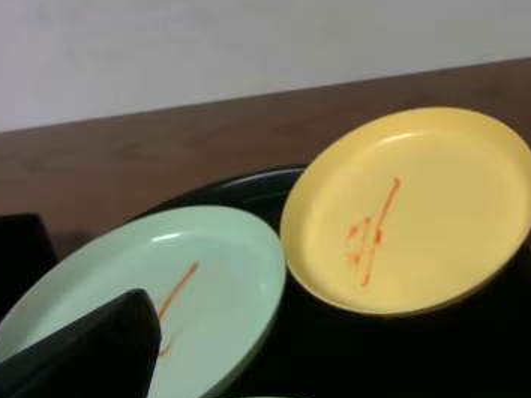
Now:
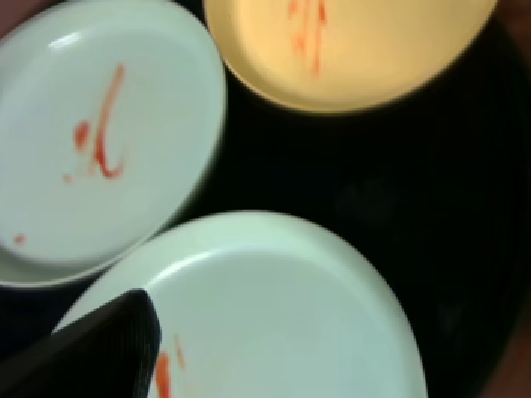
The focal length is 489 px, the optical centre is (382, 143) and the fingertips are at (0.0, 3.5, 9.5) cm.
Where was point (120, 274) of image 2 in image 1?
out of view
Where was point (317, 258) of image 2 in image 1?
out of view
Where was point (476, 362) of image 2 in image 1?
out of view
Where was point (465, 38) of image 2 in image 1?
[499, 257]
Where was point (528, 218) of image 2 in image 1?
out of view
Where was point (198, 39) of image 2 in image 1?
[269, 248]
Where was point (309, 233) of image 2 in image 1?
out of view
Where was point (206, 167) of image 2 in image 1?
[249, 353]
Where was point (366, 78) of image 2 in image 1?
[408, 289]
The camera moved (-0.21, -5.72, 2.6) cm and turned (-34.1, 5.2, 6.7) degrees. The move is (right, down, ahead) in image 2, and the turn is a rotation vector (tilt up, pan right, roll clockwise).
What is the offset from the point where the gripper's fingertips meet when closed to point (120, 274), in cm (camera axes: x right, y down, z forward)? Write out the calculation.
In image 1: out of view, so can't triangulate
Depth by eye ≈ 24.0 cm
Right of the camera ≈ -13.0 cm
Down from the camera ≈ 6.5 cm
Offset = (right, down, depth) - fingertips = (-13.0, 6.5, 24.0) - (0.0, 3.5, 9.5) = (-13.0, 3.0, 14.5) cm
Is that point where the fingertips would close? no
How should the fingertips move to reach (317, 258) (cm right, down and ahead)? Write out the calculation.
In image 1: out of view, so can't triangulate
Depth by eye ≈ 23.3 cm
Right of the camera = (x - centre x) · depth / focal length = (317 - 382) · 23.3 / 489 = -3.1 cm
Down from the camera = (y - centre y) · depth / focal length = (258 - 143) · 23.3 / 489 = 5.5 cm
Offset = (right, down, depth) - fingertips = (-3.1, 5.5, 23.3) - (0.0, 3.5, 9.5) = (-3.1, 2.0, 13.8) cm
Is that point where the fingertips would close? no
